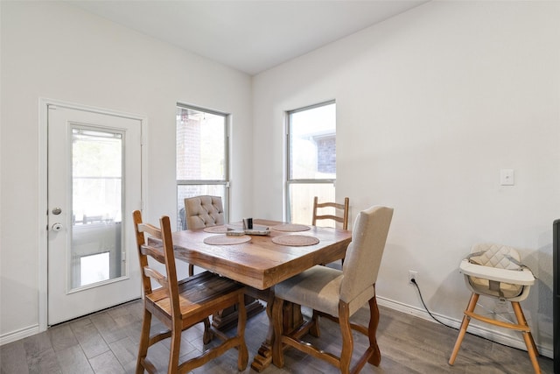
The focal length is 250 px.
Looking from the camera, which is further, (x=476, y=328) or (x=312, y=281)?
(x=476, y=328)

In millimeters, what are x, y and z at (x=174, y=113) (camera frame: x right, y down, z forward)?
(-1259, -878, 3029)

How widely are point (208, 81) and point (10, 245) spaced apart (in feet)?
8.52

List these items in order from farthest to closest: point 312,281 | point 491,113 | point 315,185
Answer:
point 315,185 → point 491,113 → point 312,281

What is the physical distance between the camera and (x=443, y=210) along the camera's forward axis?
7.39ft

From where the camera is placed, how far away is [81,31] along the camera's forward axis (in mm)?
2369

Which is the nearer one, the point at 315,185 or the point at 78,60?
the point at 78,60

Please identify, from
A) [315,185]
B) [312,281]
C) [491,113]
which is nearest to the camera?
[312,281]

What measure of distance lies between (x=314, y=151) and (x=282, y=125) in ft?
2.06

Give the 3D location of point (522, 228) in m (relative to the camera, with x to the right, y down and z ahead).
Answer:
(1.82, 0.31, 1.91)

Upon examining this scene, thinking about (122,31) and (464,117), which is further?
(122,31)

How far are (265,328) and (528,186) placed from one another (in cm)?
233

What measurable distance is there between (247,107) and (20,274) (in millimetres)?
3105

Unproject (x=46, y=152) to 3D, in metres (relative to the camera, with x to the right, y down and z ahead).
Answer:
(-2.01, -0.29, 2.18)

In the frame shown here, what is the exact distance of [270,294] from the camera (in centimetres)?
176

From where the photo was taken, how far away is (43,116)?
216 cm

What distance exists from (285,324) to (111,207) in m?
2.07

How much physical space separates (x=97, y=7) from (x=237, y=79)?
69.0 inches

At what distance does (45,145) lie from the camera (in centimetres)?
217

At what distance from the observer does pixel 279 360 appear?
1688 mm

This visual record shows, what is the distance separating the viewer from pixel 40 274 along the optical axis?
215 cm

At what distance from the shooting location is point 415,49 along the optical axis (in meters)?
2.38

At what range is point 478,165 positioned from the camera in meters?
2.08
